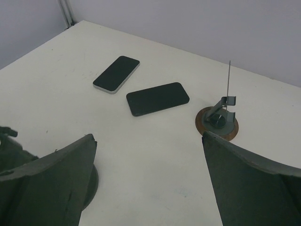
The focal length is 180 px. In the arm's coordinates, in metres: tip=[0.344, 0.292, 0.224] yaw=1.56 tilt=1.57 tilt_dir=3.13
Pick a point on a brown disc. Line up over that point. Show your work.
Brown disc: pixel (199, 122)
Spot straight below the gripper: (153, 203)
Gap right in the image ≈ 0.103 m
Gap up in the image ≈ 0.163 m
Image right, in the arm's axes = (cos(yaw), sin(yaw)) = (cos(1.56), sin(1.56)) = (0.011, 1.000)
Image up, in the arm's axes = (-sin(yaw), cos(yaw)) = (-1.000, 0.011)
Move = gap right × image right + gap up × image up = 0.103 × (0.011, 1.000) + 0.163 × (-1.000, 0.011) = (-0.162, 0.105) m
Target = tip + move = (0.344, 0.292) + (-0.162, 0.105) = (0.182, 0.397) m
Distance to move = √((-0.162)² + 0.105²) = 0.193 m
Already lined up (within 0.02 m)? 0.193 ≥ 0.02, so no
